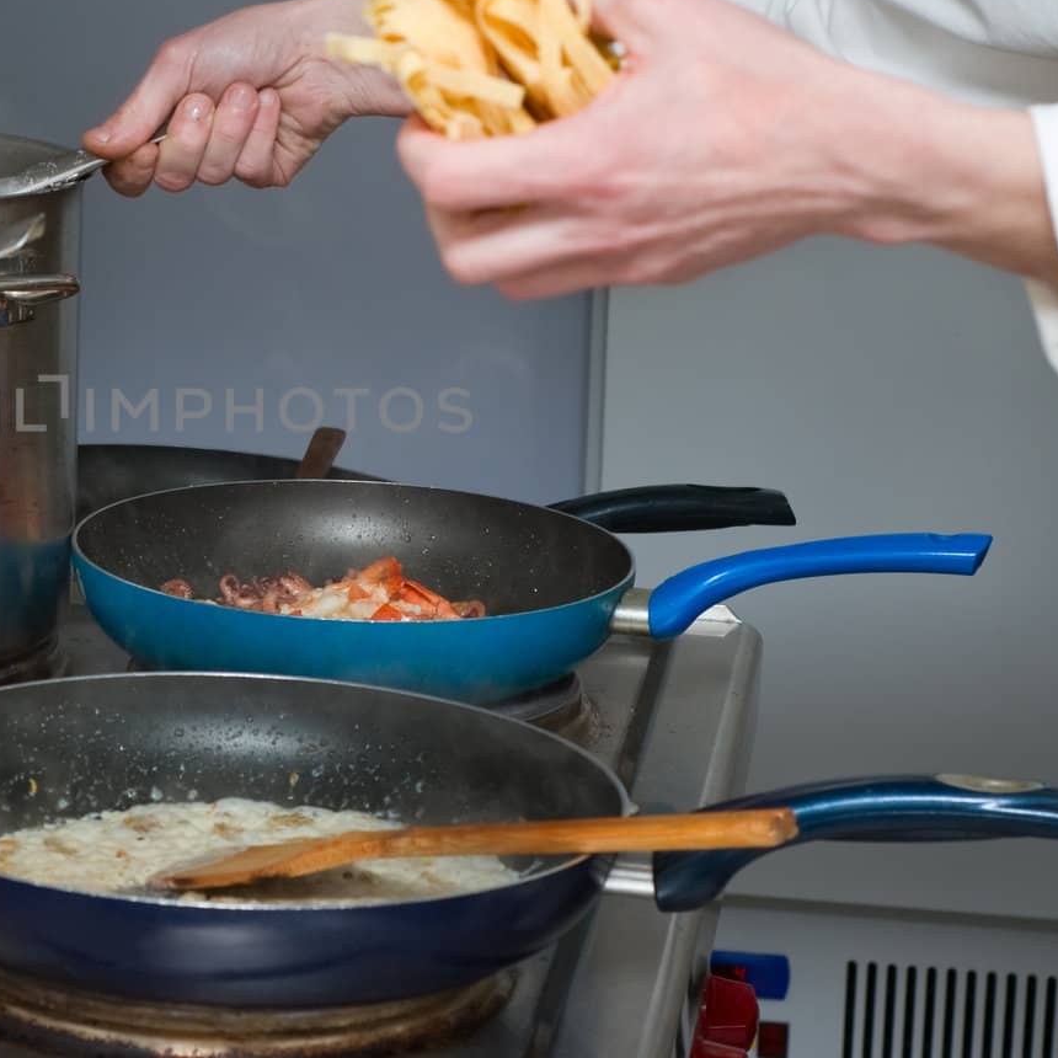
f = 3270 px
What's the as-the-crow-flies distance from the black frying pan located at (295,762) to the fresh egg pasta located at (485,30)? Roughly 14.4 inches.
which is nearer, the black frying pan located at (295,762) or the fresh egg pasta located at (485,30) That would be the fresh egg pasta.
